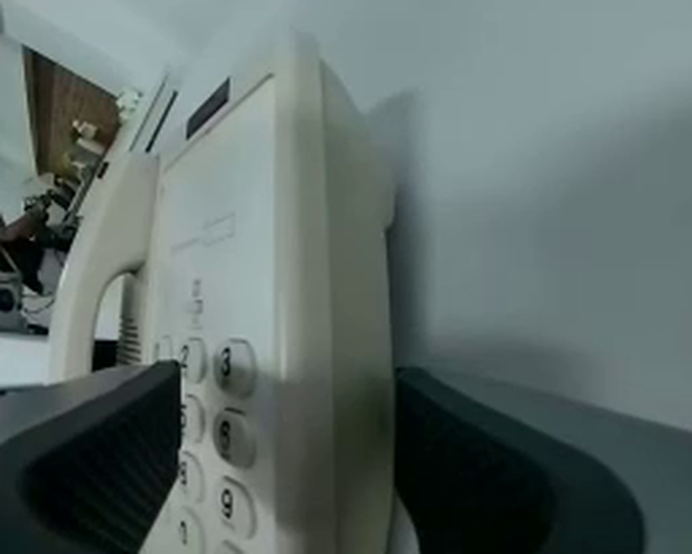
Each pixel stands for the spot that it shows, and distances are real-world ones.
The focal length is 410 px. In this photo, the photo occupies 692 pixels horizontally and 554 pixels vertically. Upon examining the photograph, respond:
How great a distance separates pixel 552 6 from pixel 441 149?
7.1 cm

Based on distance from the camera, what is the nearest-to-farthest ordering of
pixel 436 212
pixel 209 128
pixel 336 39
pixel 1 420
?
pixel 1 420 < pixel 209 128 < pixel 436 212 < pixel 336 39

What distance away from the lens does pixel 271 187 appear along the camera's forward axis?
0.100m

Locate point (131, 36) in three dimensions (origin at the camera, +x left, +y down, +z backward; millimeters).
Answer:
(844, -921, -1277)

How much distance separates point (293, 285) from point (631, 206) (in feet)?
0.292

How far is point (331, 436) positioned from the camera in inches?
3.73

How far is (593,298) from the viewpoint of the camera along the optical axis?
0.331ft

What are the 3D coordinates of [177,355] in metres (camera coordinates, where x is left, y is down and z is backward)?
(0.051, 0.025, -0.121)

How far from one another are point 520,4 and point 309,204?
131 mm

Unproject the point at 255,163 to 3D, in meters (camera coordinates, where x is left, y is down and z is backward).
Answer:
(0.024, -0.030, -0.105)

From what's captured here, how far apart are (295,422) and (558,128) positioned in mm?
114

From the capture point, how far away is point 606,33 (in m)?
0.109

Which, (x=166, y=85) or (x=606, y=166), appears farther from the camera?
(x=166, y=85)

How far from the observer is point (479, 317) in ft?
0.410

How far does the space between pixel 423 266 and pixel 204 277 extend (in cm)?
7.6

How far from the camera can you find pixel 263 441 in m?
0.095

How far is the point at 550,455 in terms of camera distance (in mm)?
60

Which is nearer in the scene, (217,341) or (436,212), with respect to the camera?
(217,341)

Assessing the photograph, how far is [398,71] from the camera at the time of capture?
0.628ft

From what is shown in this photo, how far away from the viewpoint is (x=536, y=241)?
0.117 m

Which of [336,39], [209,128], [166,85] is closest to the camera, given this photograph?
[209,128]

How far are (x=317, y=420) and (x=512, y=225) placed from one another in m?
0.080
